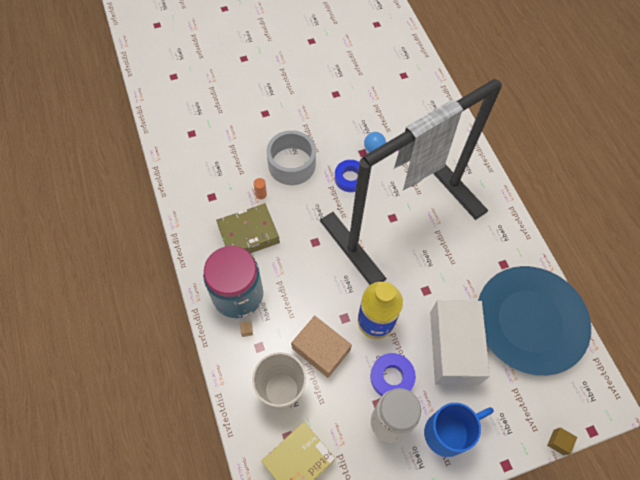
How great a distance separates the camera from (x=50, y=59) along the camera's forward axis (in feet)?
7.675

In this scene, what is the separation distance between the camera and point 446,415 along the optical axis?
3.042 feet

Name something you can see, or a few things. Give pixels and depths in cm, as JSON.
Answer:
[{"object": "bottle", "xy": [379, 310], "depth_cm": 88.5}, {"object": "box", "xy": [459, 343], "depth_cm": 91.7}]

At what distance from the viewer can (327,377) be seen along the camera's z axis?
3.117 feet

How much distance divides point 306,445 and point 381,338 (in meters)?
0.214

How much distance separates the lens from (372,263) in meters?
1.029

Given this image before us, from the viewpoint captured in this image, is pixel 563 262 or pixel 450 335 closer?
pixel 450 335

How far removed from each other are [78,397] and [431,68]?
1383mm

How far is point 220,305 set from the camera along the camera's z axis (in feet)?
3.092

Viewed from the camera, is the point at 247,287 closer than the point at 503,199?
Yes

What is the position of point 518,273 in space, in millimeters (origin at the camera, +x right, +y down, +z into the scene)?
(344, 58, 1022)

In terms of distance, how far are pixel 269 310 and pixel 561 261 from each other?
1.344 metres

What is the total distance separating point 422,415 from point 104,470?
1.155 meters

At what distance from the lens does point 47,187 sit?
2089 millimetres

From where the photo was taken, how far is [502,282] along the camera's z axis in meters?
1.016

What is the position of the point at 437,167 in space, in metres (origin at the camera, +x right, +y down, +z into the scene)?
(0.186, -0.115, 0.932)

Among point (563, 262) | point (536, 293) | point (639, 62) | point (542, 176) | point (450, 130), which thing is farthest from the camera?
point (639, 62)

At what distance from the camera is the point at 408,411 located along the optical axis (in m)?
0.809
